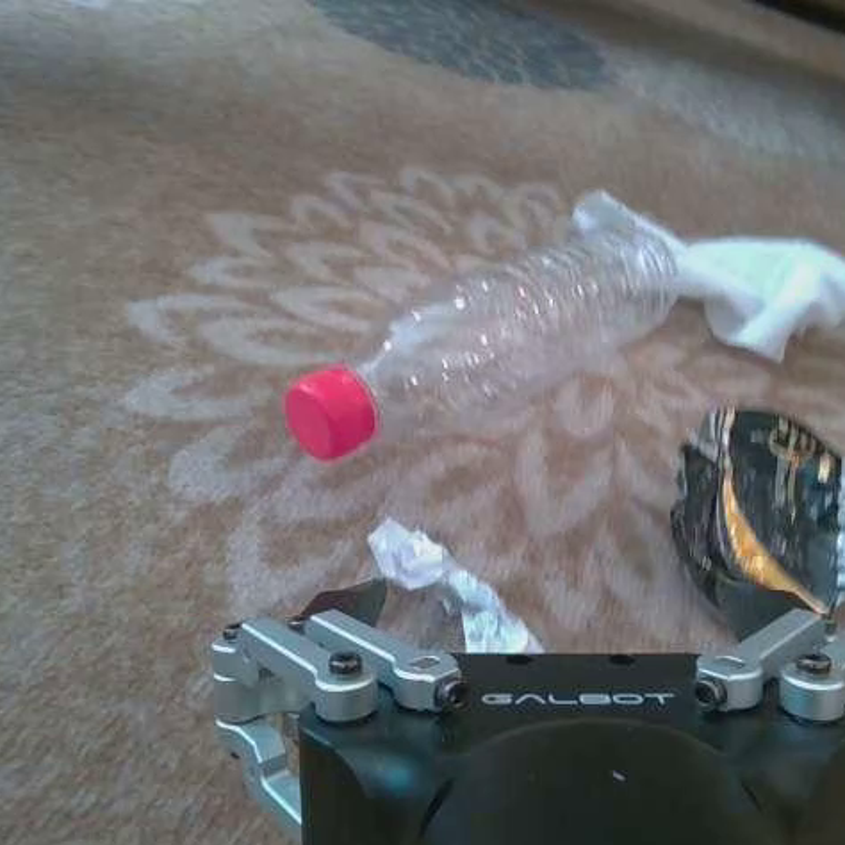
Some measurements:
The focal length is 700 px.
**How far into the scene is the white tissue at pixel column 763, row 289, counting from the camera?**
41.5 cm.

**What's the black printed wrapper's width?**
Somewhere near 8.1 cm.

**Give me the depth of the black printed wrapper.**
The depth is 27.3 cm.

